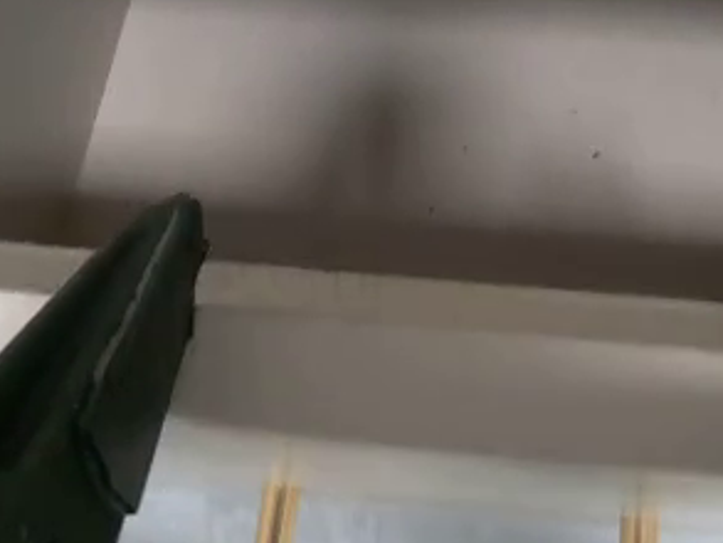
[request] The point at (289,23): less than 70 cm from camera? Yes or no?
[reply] Yes
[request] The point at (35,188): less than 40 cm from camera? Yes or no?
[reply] Yes
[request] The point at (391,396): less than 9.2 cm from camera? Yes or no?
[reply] No
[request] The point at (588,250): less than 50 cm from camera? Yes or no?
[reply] Yes
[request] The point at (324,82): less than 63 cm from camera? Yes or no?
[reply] Yes
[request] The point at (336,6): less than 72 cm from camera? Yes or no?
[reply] Yes
